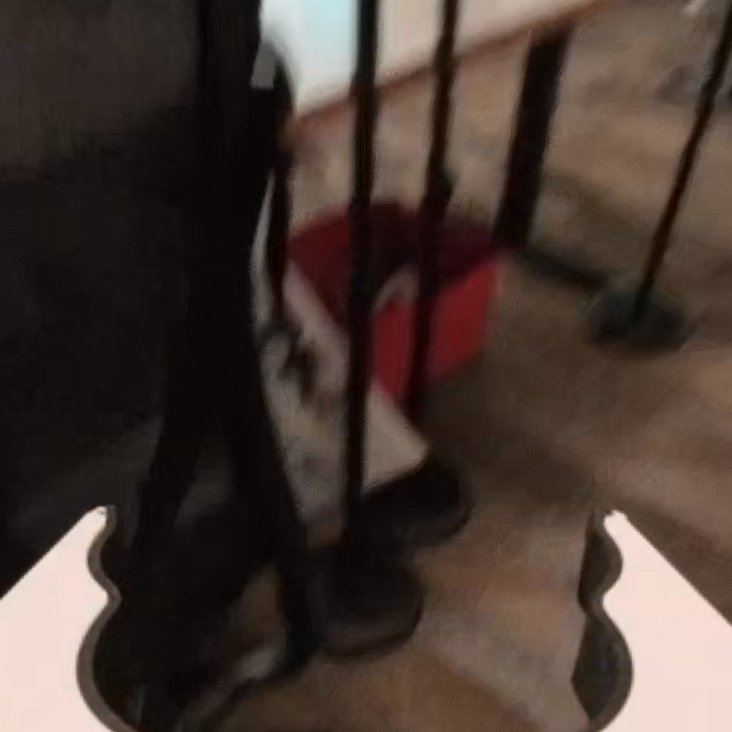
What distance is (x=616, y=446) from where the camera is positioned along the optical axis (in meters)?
1.529

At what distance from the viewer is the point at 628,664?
86 mm

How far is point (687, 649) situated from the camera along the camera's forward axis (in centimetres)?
8.8

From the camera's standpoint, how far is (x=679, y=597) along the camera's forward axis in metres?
0.100

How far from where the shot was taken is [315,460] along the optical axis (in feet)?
3.375

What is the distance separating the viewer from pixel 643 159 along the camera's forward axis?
2596mm
